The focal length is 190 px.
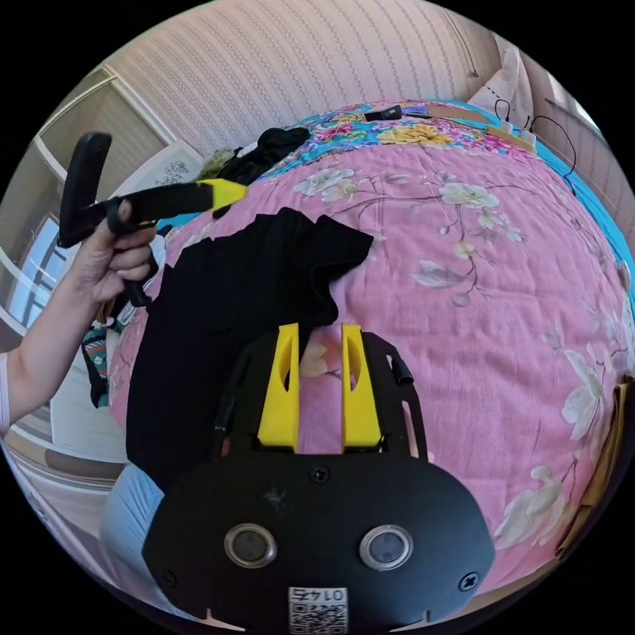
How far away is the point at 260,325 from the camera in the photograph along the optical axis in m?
0.252

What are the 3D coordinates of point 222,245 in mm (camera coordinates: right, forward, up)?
(-218, 389, 166)

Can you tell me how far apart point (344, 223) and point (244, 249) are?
195 mm

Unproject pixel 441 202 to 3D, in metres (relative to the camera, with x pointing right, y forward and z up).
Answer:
(0.190, 0.226, 0.179)

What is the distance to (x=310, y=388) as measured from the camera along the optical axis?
0.188 metres

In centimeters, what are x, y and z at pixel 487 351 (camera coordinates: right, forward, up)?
(16.3, 13.6, -3.0)

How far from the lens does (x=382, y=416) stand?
6.3 cm

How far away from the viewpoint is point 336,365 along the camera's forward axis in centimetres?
19.0

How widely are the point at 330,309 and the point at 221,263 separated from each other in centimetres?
27.2

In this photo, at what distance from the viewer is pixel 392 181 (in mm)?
282

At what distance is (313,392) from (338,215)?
0.887 feet

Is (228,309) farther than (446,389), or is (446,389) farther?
(228,309)

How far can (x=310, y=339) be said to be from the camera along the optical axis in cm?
21.6

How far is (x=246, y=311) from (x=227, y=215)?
416 millimetres

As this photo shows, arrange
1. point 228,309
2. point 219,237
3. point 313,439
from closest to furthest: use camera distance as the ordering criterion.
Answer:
point 313,439, point 228,309, point 219,237

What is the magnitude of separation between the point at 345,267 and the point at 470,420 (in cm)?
22.1

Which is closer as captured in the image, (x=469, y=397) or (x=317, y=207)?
(x=469, y=397)

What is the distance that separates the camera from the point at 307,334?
0.711 ft

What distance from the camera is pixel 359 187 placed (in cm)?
30.4

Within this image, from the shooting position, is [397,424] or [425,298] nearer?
[397,424]

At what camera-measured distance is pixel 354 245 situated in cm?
24.5

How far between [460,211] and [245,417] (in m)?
0.340

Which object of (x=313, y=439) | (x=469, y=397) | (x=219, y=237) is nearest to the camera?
(x=469, y=397)
